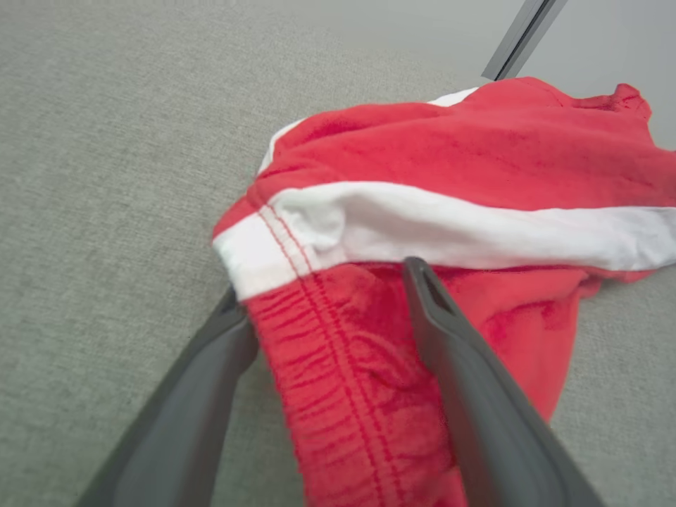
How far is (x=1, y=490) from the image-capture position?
8.4 centimetres

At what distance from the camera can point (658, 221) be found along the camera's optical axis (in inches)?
7.14

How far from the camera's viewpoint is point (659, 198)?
17.9 centimetres

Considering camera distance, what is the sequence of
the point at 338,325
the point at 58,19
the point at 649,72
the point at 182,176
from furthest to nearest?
the point at 649,72, the point at 58,19, the point at 182,176, the point at 338,325

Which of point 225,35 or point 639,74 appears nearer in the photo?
point 225,35

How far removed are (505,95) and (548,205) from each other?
15.1 cm

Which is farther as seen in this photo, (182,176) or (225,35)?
(225,35)

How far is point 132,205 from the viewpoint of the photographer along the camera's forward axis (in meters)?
0.138

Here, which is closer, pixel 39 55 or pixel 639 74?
pixel 39 55

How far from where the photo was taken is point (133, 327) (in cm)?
11.4

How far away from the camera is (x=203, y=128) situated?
173 mm

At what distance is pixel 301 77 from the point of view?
234 millimetres

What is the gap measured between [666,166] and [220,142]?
0.235 metres

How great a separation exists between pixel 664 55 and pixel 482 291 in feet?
2.655

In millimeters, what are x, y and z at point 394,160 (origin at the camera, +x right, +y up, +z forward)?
(23, 38, 139)

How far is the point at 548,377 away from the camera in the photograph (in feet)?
0.428

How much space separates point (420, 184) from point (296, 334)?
3.20 inches

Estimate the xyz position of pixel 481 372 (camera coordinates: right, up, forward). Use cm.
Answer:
(2.8, -2.3, 6.6)

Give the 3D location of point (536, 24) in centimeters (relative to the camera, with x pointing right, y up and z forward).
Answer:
(36.2, 42.0, 59.7)

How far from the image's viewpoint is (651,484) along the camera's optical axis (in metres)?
0.130

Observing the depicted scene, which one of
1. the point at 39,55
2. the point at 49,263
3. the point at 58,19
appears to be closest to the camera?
the point at 49,263

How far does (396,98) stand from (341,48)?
0.285 feet

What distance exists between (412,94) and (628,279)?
191 millimetres
